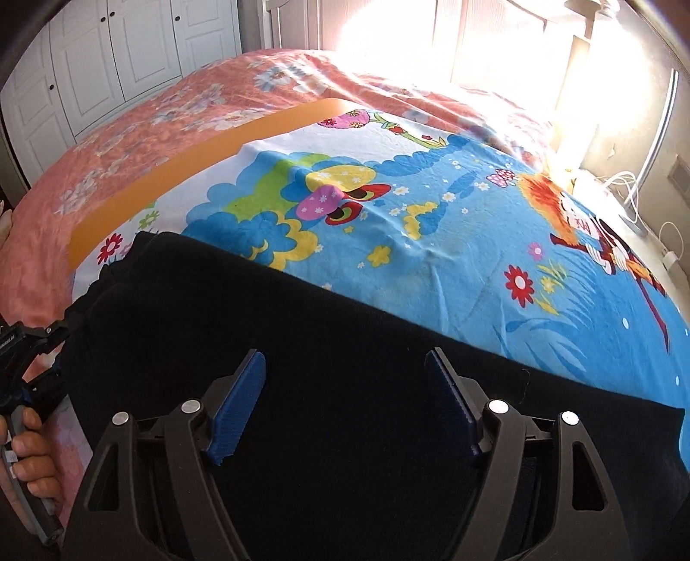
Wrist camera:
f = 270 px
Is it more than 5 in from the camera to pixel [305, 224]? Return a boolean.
true

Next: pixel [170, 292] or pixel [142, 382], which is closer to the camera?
pixel [142, 382]

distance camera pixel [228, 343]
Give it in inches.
about 5.4 in

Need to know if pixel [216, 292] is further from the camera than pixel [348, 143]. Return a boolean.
false

